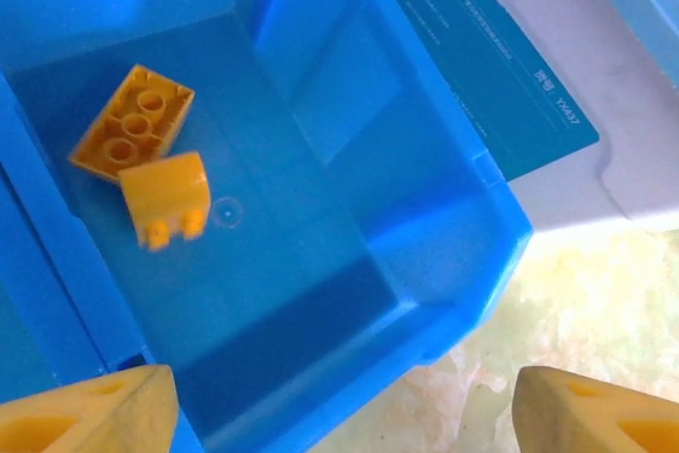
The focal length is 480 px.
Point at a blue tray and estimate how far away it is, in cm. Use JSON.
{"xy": [366, 236], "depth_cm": 27.8}
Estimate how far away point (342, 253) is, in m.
0.274
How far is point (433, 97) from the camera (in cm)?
18.7
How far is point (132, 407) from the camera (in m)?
0.076
